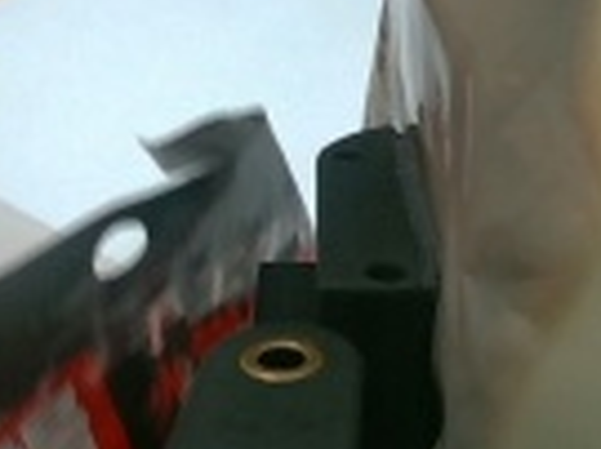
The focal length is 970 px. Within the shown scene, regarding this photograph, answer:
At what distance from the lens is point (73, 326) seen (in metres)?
0.12

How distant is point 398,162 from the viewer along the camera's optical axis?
103 millimetres

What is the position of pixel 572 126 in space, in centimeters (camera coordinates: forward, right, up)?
(5.9, 1.7, 0.6)

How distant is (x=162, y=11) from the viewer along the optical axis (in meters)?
0.46

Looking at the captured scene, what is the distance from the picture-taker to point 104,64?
0.43 m

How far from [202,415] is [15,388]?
51 mm

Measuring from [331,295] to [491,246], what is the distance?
0.02m

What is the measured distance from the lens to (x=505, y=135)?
66 millimetres

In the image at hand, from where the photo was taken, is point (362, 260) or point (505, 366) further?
point (362, 260)

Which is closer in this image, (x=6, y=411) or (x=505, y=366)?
(x=505, y=366)

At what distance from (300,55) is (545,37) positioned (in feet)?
1.25

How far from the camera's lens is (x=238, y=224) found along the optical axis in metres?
0.14

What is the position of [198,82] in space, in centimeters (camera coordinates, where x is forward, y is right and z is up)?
(41.6, -4.3, 6.1)

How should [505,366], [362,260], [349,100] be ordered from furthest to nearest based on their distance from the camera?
[349,100], [362,260], [505,366]

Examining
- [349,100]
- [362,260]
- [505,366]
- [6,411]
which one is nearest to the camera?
[505,366]

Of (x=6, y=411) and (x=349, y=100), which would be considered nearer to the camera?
(x=6, y=411)

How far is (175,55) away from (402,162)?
0.34 m

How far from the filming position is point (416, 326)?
8.1cm

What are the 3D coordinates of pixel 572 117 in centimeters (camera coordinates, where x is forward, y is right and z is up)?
(5.9, 1.7, 0.7)

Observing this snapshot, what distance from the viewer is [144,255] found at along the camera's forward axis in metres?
0.13

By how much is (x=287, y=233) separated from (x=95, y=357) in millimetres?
36

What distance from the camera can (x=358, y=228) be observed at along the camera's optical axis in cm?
9.1
